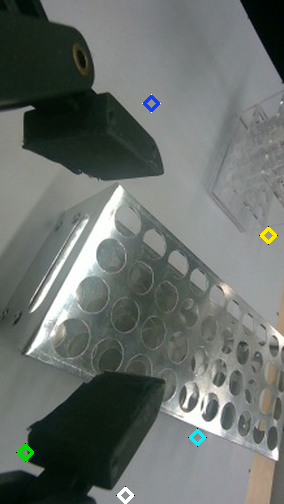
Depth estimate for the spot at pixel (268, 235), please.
42.4 centimetres
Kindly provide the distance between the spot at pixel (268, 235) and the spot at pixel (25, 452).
39.2 centimetres
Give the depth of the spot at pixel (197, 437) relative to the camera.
28.3 centimetres
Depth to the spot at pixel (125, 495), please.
22.5 centimetres
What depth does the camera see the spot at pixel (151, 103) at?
29.5 centimetres
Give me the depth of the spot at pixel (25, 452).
18.3 centimetres
